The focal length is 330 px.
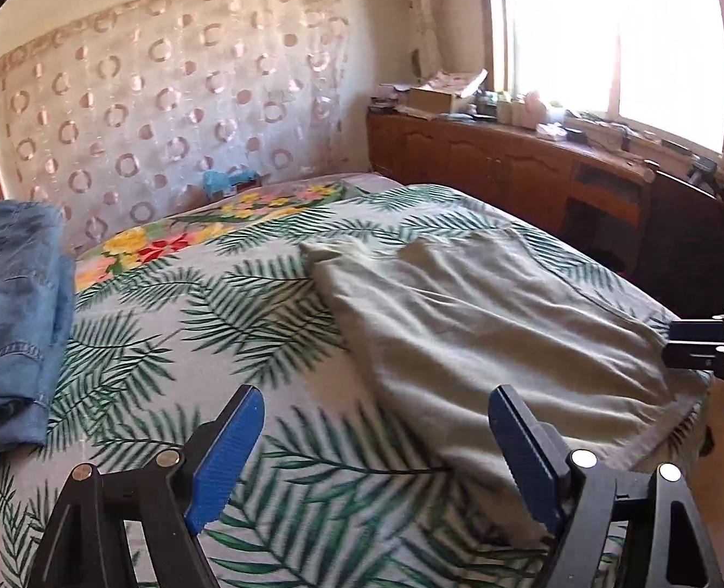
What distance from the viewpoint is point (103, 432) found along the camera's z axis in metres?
0.164

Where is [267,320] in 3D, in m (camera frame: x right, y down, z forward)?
(-0.074, 0.020, 0.255)

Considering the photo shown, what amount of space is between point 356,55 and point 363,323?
2.280m

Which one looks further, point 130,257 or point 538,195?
point 538,195

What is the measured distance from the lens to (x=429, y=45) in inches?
66.11

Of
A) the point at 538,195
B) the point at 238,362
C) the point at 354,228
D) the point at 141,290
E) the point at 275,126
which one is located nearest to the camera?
the point at 238,362

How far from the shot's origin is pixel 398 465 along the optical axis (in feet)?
0.505

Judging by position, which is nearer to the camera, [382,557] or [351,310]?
[382,557]

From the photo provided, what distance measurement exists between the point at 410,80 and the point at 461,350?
97.72 inches

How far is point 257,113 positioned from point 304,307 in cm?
193.7

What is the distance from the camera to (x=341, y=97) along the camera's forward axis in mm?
1933

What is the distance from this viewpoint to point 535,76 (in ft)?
4.756

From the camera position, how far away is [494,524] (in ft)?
0.394

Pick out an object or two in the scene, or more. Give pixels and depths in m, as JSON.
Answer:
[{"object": "leaf-printed bedspread", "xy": [231, 315], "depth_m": 0.262}, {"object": "pale grey-green cotton pants", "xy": [471, 315], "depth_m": 0.227}]

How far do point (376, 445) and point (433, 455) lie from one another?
3.0 cm

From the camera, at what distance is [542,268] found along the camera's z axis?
0.287 meters

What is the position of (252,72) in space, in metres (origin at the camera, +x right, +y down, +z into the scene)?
(-0.654, -1.310, 1.591)

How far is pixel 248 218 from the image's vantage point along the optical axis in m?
1.125
